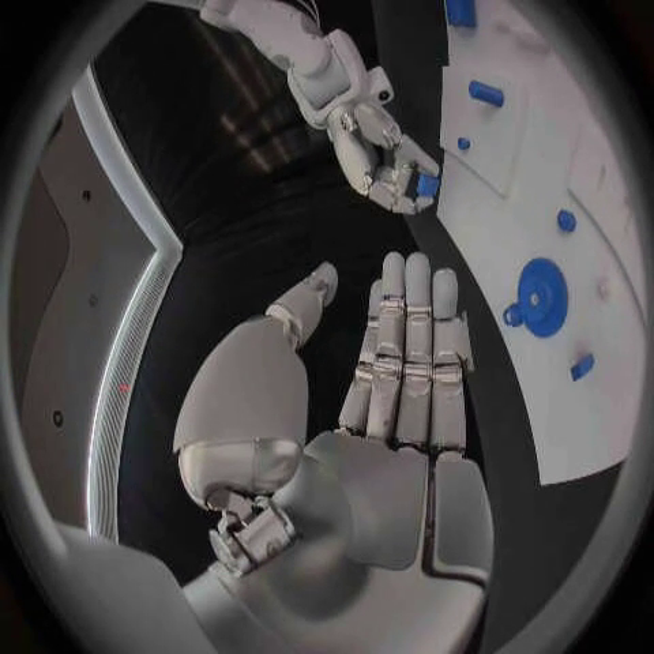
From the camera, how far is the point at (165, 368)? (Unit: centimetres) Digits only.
78.2
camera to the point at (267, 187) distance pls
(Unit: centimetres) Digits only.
120.8
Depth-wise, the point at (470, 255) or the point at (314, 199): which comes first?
point at (470, 255)
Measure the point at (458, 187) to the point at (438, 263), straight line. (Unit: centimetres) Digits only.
17.0
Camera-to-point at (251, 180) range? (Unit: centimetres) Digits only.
113.2
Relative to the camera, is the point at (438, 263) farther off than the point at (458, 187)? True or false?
True
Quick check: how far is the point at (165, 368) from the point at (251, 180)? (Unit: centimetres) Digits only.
115.5
